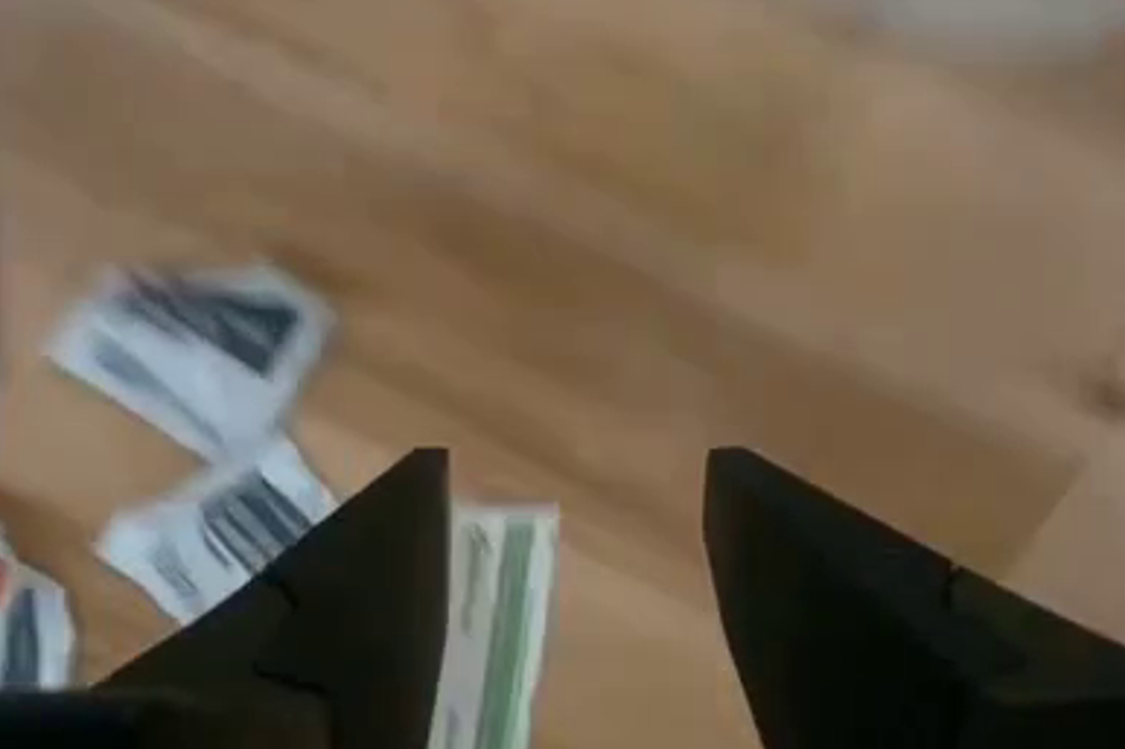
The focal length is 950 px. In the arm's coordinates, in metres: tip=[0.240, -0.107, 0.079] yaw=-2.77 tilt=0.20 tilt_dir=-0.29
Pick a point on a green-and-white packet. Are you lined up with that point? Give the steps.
Green-and-white packet: at (494, 625)
Where the gripper would land: (626, 313)
Error right in the image ≈ -0.027 m
Error up in the image ≈ -0.074 m
Image right, in the arm's axes = (cos(yaw), sin(yaw)) = (cos(-2.77), sin(-2.77)) = (-0.932, -0.363)
Image up, in the arm's axes = (-sin(yaw), cos(yaw)) = (0.363, -0.932)
Move = error right * image right + error up * image up = -0.027 * (-0.932, -0.363) + (-0.074) * (0.363, -0.932) = (-0.002, 0.079) m
New position = tip + move = (0.240, -0.107) + (-0.002, 0.079) = (0.238, -0.028) m
Length of the move = sqrt((-0.002)^2 + 0.079^2) = 0.079 m
Lined up (within 0.02 m)? 0.079 >= 0.02, so no
